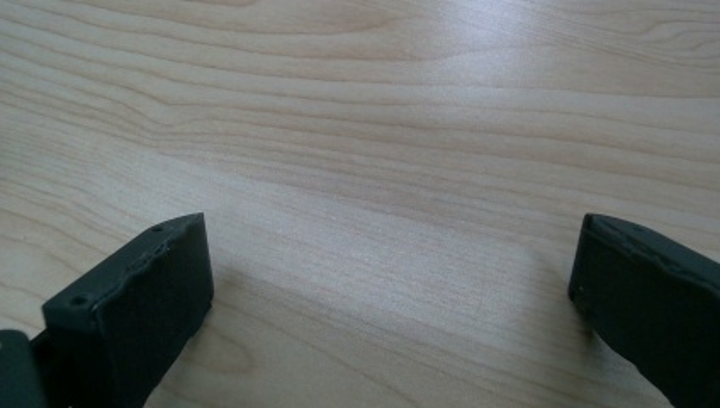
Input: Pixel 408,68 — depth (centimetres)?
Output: ~13.2 cm.
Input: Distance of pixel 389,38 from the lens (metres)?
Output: ~0.139 m.
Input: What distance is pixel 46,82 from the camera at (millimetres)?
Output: ~129 mm.
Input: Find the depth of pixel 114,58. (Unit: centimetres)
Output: ~13.5 cm.
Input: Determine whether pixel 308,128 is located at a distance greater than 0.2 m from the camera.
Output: No.
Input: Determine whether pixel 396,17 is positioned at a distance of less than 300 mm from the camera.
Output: Yes.
